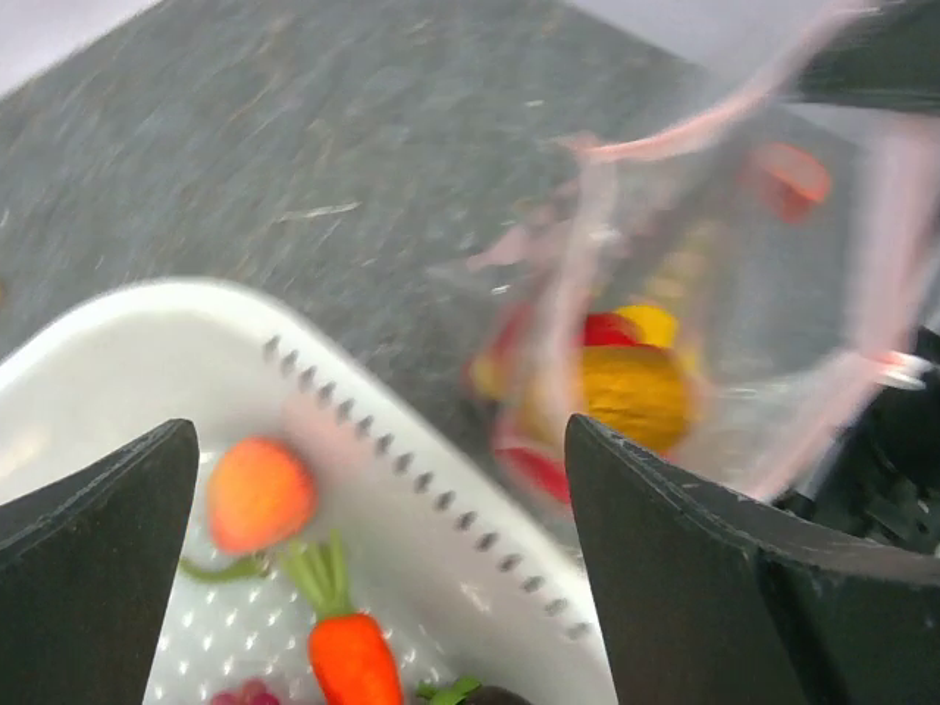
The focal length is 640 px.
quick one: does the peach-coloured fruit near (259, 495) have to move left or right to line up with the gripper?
Right.
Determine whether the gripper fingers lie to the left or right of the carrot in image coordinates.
Right.
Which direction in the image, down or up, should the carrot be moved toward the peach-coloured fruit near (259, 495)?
Up.
